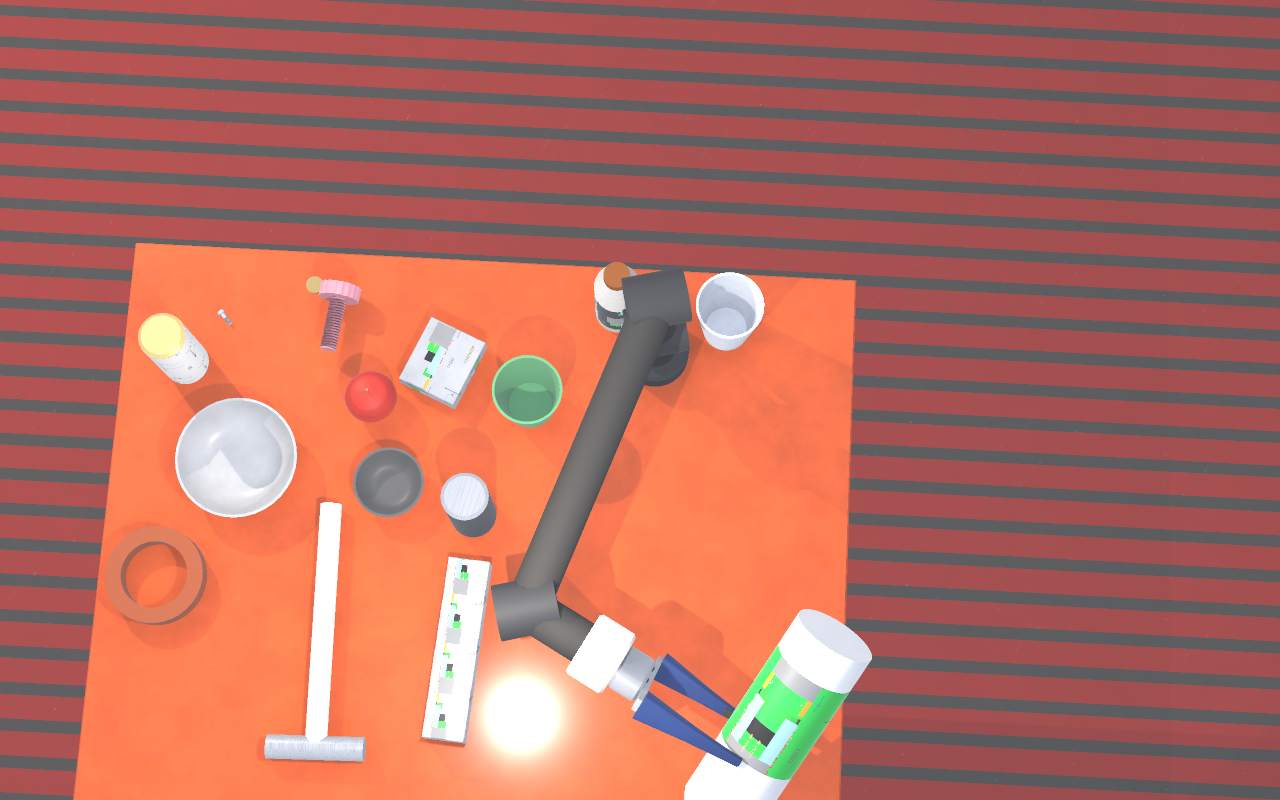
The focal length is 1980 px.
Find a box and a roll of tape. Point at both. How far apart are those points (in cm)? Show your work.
Box: pixel (457, 650), depth ~ 223.7 cm
Roll of tape: pixel (124, 559), depth ~ 227.0 cm
Gap across the image ~ 39.7 cm
Depth gap = 227.0 - 223.7 = 3.3 cm
Total distance = sqrt(gap across the image**2 + depth gap**2) = sqrt(39.7**2 + 3.3**2) = 39.8 cm
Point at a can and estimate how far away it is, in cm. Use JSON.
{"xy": [468, 504], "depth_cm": 217.4}
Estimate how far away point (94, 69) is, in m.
3.195
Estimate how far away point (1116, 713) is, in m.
2.979
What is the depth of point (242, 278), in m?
2.368
